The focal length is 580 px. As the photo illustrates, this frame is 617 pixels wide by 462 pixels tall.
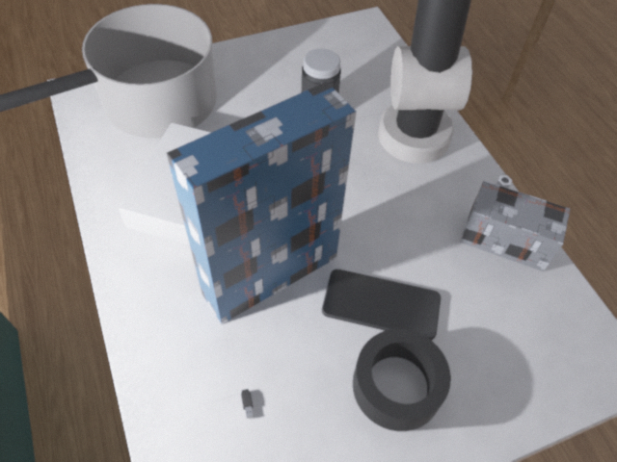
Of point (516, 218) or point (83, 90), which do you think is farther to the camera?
point (83, 90)

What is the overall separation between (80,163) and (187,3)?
5.889ft

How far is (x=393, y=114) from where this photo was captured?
95.2cm

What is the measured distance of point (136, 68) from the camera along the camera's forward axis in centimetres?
104.0

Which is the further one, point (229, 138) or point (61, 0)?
point (61, 0)

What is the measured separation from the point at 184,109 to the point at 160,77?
14.9 cm

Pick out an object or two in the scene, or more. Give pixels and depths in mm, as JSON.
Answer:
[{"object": "box", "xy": [265, 197], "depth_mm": 610}, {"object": "pot", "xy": [142, 59], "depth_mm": 1041}]

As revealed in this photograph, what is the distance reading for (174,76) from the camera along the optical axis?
1.032m

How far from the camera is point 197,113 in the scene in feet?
3.115

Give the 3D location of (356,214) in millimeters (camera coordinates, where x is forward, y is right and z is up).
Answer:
(877, 72, 26)

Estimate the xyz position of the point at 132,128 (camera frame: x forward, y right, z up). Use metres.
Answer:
(0.938, -0.285, 0.167)

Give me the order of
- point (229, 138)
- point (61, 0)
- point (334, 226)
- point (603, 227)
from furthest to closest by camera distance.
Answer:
point (61, 0)
point (603, 227)
point (334, 226)
point (229, 138)

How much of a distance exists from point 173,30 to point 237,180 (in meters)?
0.560

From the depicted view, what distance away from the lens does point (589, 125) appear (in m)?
2.136

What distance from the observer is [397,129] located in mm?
932

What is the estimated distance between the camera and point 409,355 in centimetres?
73.4

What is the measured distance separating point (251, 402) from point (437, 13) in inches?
21.75

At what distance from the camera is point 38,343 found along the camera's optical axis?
158.8 centimetres
